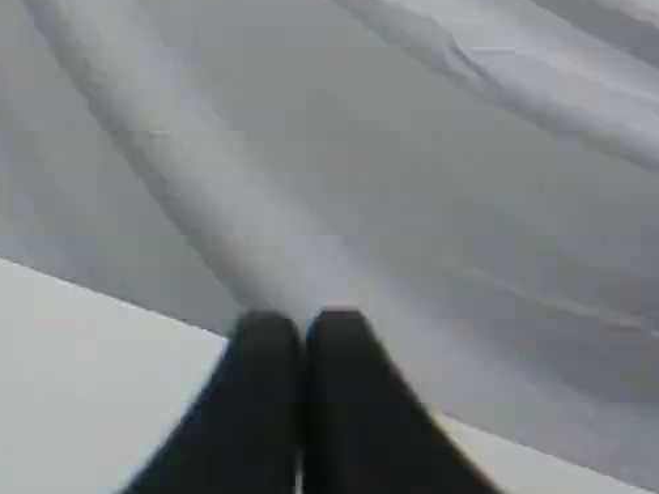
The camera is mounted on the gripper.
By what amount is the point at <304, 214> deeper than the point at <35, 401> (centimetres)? 77 cm
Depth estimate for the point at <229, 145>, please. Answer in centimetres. 133 cm
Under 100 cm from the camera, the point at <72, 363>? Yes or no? yes
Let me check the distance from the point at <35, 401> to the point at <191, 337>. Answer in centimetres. 15 cm
